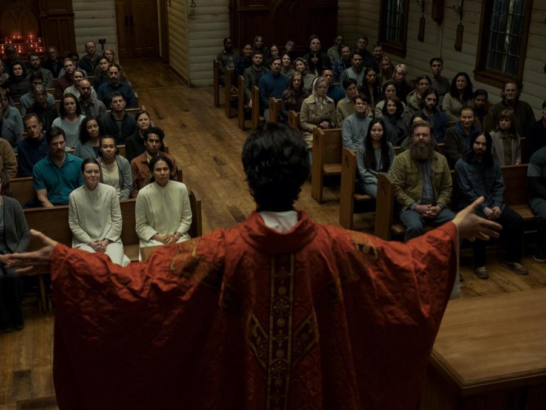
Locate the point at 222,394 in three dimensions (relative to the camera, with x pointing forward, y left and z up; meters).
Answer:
(2.30, 0.17, -0.63)

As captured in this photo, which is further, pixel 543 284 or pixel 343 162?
pixel 343 162

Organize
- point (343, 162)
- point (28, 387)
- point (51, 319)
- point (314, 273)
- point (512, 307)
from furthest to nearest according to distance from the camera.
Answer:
point (343, 162)
point (51, 319)
point (28, 387)
point (512, 307)
point (314, 273)

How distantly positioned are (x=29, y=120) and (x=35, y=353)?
7.91ft

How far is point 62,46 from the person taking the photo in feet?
41.7

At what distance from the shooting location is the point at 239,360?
2283 mm

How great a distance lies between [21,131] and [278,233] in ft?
18.4

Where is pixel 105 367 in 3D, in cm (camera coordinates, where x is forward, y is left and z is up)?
(228, 56, -54)

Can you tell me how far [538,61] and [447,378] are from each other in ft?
22.2

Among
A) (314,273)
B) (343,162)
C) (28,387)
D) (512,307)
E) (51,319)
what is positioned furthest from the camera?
(343,162)

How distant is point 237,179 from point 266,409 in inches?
227

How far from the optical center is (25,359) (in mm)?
4472

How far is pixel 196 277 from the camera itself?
2.21 metres

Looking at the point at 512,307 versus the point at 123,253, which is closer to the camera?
the point at 512,307

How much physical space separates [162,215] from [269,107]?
4.17m

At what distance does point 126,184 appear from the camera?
5753 mm

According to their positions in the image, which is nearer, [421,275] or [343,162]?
[421,275]

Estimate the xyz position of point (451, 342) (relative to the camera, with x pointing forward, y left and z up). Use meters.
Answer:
(2.70, -0.68, -0.53)

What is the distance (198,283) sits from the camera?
2.22 metres

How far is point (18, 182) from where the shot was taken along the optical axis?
5.56 metres

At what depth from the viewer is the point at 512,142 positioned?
21.8ft

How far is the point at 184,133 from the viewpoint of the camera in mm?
9903

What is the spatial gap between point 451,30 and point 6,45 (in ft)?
24.6
